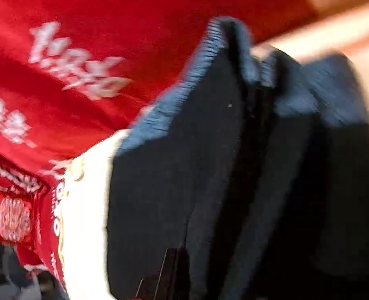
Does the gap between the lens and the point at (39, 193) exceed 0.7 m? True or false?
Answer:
True
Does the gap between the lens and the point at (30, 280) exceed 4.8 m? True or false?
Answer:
False
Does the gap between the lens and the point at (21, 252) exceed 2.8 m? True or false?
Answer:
False
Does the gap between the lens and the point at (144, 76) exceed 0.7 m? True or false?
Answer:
False
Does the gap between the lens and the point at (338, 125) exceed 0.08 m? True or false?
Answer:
True
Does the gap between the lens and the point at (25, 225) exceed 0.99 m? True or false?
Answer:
True
